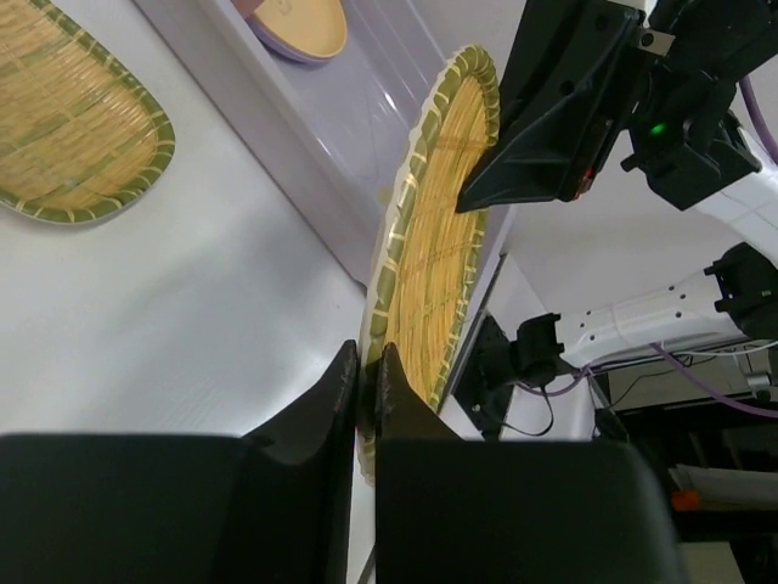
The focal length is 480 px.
A person stands in front of the camera, facing it. Which of their hands, right or left, is farther from the squarish woven plate seen at (88, 140)?
Left
If you kept only the pixel columns with index above width / 2, would the squarish woven plate seen at (88, 140) still be visible?
No
